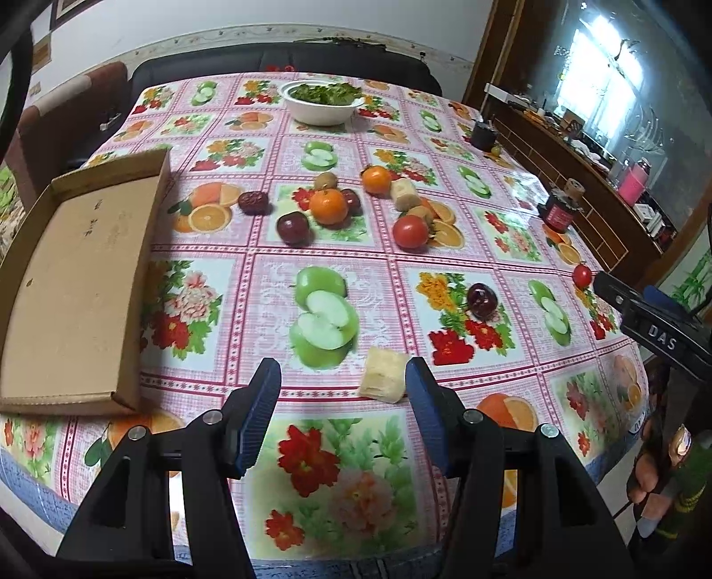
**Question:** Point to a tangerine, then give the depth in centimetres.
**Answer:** (328, 205), 23.7 centimetres

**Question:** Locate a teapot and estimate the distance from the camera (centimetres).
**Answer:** No teapot in view, so I can't say.

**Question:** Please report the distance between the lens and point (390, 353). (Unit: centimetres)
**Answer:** Looks like 15.8 centimetres.

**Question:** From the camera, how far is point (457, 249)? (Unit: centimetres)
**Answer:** About 26.9 centimetres.

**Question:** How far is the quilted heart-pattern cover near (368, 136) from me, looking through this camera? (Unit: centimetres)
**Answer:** I can't find the quilted heart-pattern cover in this picture.

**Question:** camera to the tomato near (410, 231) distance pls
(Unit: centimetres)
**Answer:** 23.6 centimetres or so.

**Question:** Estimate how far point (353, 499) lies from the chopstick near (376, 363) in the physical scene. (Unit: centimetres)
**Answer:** I don't see any chopstick in this image.

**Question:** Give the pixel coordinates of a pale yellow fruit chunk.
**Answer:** (384, 374)

